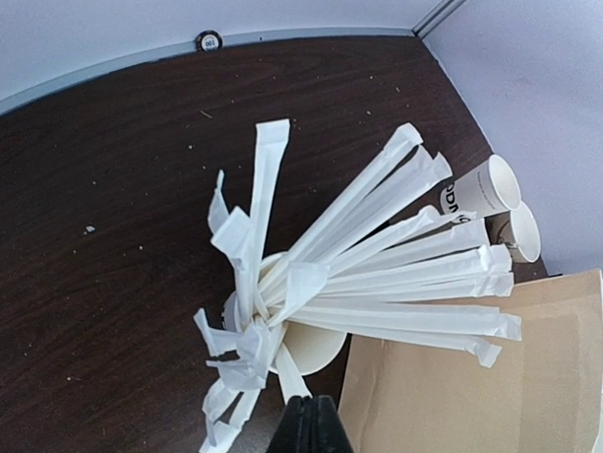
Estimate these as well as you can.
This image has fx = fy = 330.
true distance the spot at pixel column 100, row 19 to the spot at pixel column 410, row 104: 19.6 inches
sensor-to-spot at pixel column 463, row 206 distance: 18.1 inches
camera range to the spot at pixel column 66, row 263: 10.0 inches
